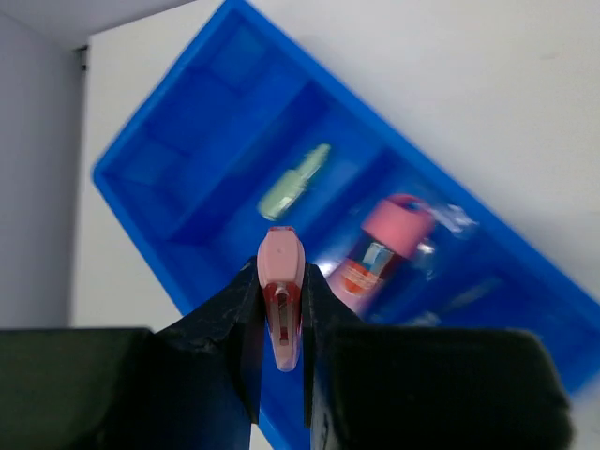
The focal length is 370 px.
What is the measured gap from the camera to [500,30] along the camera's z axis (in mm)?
301

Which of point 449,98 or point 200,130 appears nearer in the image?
point 449,98

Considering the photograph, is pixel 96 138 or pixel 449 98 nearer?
pixel 449 98

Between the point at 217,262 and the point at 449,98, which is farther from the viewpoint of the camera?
the point at 217,262

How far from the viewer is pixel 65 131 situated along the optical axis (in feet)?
1.636

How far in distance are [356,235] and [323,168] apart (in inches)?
2.67

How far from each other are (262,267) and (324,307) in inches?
1.13

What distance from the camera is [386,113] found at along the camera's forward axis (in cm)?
32.5

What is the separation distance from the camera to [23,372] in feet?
0.105

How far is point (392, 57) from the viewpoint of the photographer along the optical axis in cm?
33.0

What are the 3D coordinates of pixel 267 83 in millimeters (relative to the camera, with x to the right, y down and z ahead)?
(-32, -142, 360)

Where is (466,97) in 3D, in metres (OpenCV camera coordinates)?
(0.138, -0.109, 0.304)

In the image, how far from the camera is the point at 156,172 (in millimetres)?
371

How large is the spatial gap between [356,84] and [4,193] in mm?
416

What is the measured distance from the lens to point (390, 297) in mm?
291

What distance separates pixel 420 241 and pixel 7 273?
0.454m

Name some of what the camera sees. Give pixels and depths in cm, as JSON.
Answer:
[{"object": "smooth pink stick", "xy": [281, 272], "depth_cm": 11.2}, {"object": "green stick", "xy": [293, 182], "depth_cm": 32.6}, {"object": "pink-capped bottle", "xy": [380, 248], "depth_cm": 26.8}]

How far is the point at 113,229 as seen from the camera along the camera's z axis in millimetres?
418
